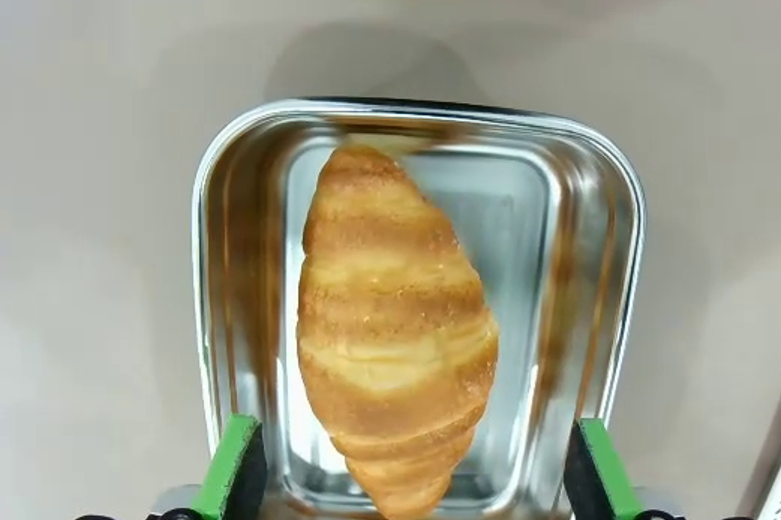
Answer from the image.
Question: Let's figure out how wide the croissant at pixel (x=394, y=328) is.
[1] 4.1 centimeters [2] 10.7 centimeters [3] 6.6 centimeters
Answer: [3] 6.6 centimeters

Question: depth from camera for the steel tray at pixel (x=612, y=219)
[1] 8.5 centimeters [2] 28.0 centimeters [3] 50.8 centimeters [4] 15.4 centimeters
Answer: [4] 15.4 centimeters

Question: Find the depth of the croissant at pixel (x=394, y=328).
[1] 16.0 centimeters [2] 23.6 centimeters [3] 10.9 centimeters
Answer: [1] 16.0 centimeters

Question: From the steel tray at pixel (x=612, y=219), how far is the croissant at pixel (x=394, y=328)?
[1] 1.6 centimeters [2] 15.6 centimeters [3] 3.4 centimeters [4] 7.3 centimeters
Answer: [4] 7.3 centimeters

